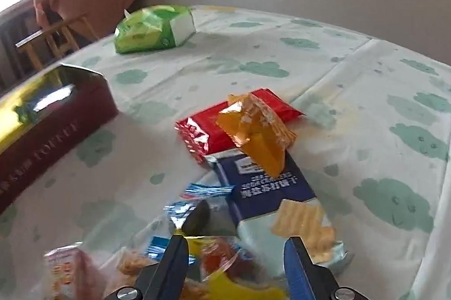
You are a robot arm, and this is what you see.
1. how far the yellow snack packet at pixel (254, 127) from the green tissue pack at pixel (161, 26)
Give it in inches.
13.1 in
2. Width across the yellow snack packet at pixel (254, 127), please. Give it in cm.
3.6 cm
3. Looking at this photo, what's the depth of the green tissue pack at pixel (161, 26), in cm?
39.8 cm
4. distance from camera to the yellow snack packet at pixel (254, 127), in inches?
7.3 in
